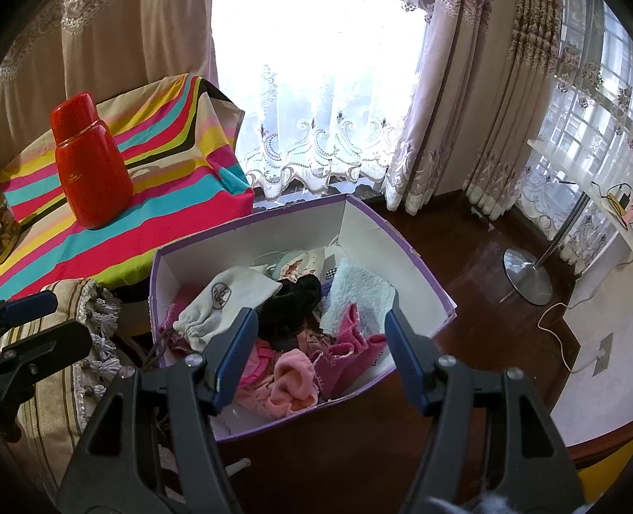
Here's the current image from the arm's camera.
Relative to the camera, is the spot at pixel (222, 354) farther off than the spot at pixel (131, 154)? No
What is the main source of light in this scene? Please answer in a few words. Daylight through the curtained windows
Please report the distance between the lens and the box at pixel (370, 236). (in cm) About 37.0cm.
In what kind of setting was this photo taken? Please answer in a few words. Indoors, in a domestic room
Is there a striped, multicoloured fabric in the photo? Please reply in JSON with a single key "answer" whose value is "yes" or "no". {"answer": "yes"}
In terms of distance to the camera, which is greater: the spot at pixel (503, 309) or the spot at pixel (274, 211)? My answer is the spot at pixel (503, 309).
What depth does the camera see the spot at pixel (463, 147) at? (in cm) Approximately 108.2cm.
